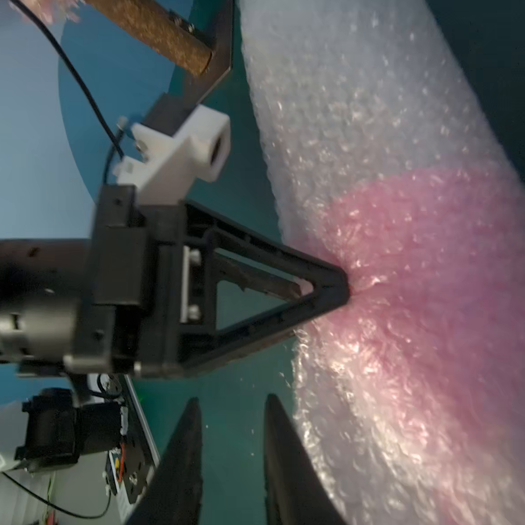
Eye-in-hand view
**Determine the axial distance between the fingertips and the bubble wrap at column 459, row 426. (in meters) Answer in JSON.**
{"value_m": 0.005}

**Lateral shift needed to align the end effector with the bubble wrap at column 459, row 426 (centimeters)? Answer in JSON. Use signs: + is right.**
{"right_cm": 7.5}

